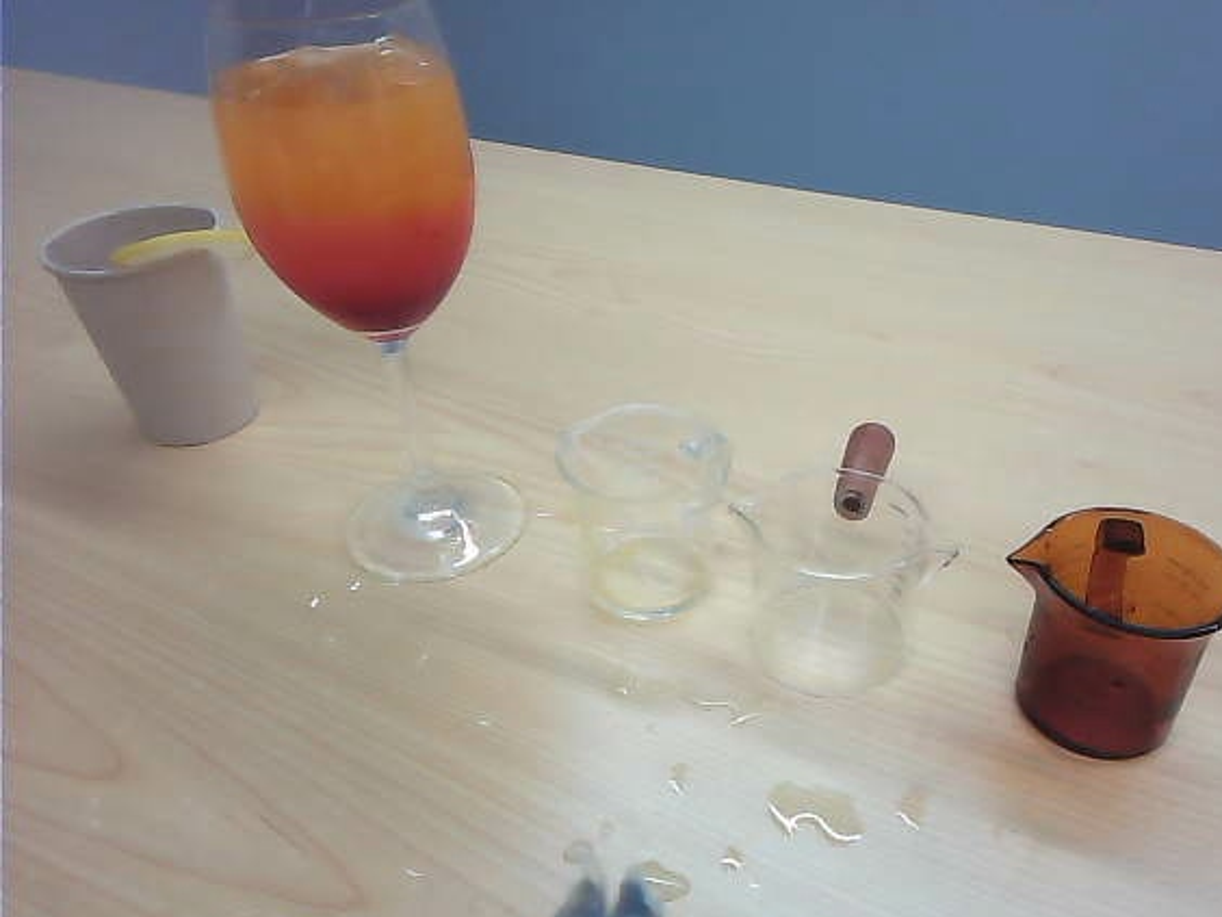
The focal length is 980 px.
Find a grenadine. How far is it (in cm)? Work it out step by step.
Location: (1106, 705)
Edge pixels: (1034, 727), (1173, 518)
Apparent span = √((1173 - 1034)² + (727 - 518)²) = 251 px
True span ≈ 8.0 cm
Distance from the camera = focal length · true span / apparent span = 980 · 8.0 / 251 = 31.2 cm
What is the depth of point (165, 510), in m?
0.428
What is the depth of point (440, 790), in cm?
31.1
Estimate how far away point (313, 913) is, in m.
0.278
